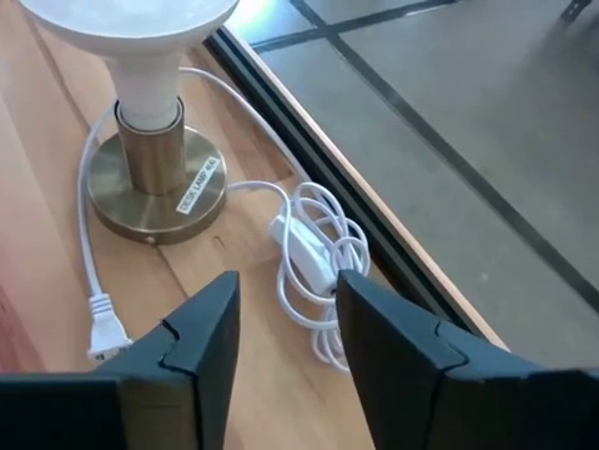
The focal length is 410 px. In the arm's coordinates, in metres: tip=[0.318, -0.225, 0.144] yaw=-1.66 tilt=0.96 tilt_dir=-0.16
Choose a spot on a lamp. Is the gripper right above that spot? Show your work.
Lamp: pixel (142, 75)
Going straight down, the gripper lands at: (252, 400)
Error right in the picture ≈ -0.063 m
Error up in the picture ≈ 0.117 m
Picture right, in the arm's axes = (cos(yaw), sin(yaw)) = (cos(-1.66), sin(-1.66)) = (-0.089, -0.996)
Picture up, in the arm's axes = (-sin(yaw), cos(yaw)) = (0.996, -0.089)
Move = error right × picture right + error up × picture up = -0.063 × (-0.089, -0.996) + 0.117 × (0.996, -0.089) = (0.122, 0.052) m
New position = tip + move = (0.318, -0.225) + (0.122, 0.052) = (0.440, -0.173) m
Distance to move = √(0.122² + 0.052²) = 0.133 m
Lined up (within 0.02 m)? 0.133 ≥ 0.02, so no
